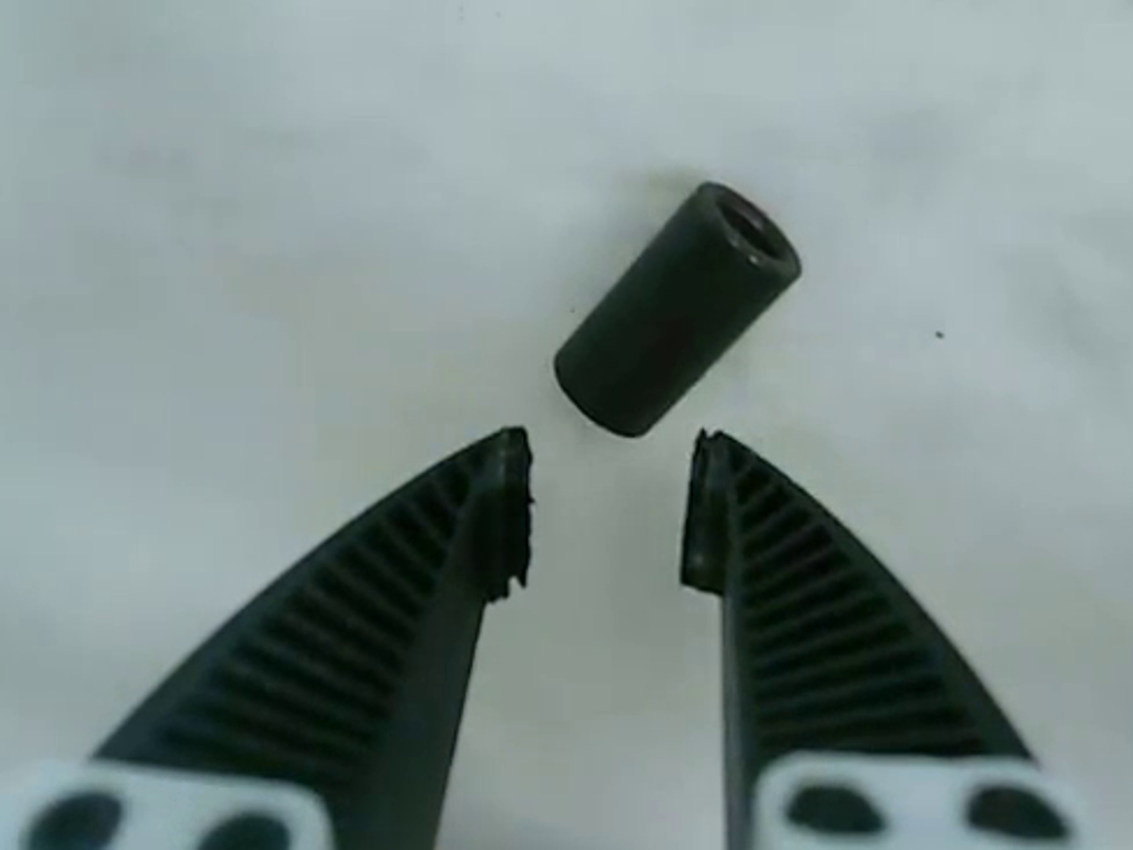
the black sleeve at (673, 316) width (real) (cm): 2
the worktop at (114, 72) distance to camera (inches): 7
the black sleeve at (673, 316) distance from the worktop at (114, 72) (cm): 10
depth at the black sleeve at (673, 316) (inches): 6
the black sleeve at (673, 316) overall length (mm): 42
